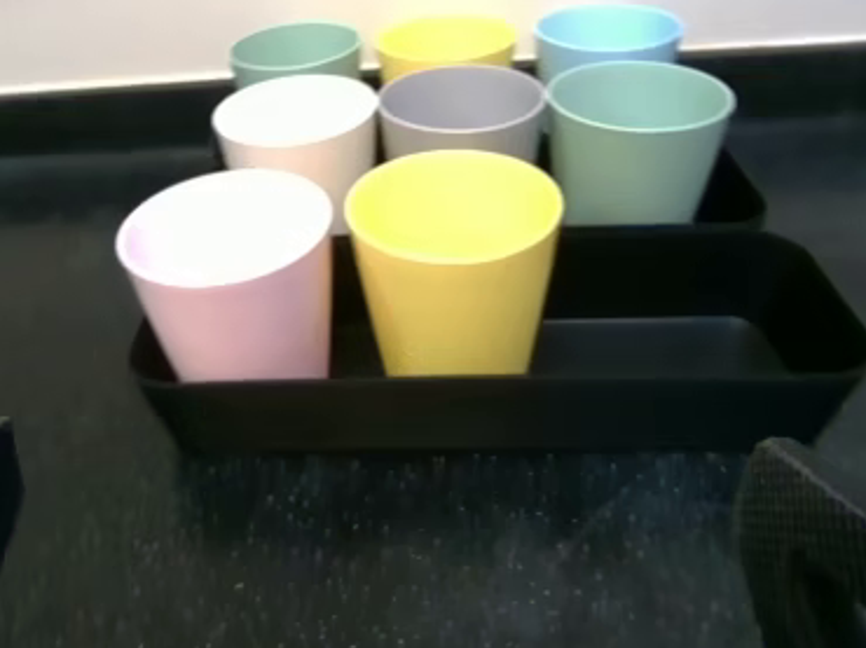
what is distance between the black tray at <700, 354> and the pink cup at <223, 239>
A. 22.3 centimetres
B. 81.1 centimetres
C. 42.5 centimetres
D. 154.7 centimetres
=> A. 22.3 centimetres
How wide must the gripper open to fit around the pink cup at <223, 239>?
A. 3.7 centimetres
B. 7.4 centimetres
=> B. 7.4 centimetres
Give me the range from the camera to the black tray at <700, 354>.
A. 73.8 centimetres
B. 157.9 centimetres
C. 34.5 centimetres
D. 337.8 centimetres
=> C. 34.5 centimetres
